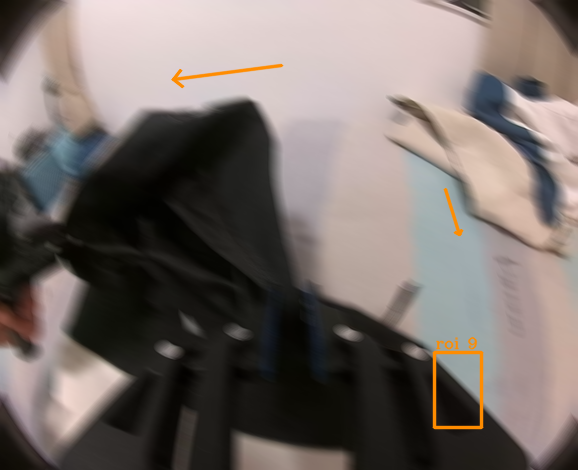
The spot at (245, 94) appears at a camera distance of fifty-five centimetres.
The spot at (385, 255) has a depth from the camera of twenty-nine centimetres.
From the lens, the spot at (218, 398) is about four centimetres away.
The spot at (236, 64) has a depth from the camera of forty-seven centimetres.
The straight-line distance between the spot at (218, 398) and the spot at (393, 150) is forty-eight centimetres.
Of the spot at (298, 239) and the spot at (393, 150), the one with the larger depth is the spot at (393, 150).
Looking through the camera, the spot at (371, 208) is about thirty-four centimetres away.
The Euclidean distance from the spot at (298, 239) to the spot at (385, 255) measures thirteen centimetres.
